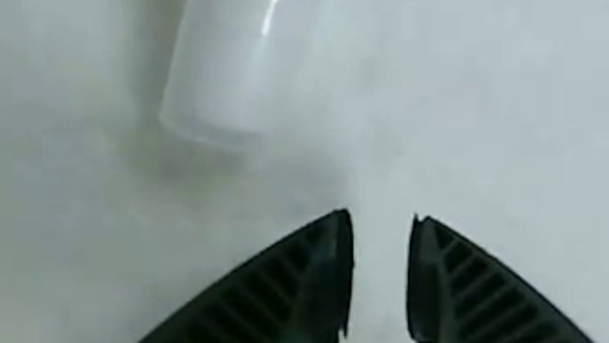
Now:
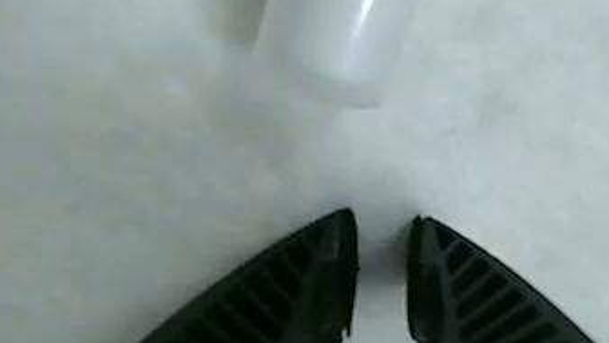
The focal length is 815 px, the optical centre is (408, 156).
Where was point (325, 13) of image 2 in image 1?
[220, 74]
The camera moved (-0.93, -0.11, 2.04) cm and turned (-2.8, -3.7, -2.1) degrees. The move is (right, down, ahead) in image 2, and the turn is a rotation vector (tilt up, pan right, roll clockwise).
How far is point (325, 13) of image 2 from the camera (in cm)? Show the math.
In image 1: (220, 74)
Lens distortion: small
With the camera's turn undone = (220, 74) rotated by (2.8, 3.7, 2.1) degrees = (278, 29)
Parallax in x = 278 - 325 = -47 px
Pixels from centre = 278 - 408 = -130 px
Depth = (focal length * move right - pixels from centre * move ahead) / parallax = (815 * (-0.93) - (-130) * 2.04) / (-47) = (-757.95 - (-265.2)) / (-47) = -492.75 / (-47) = 10.5 cm
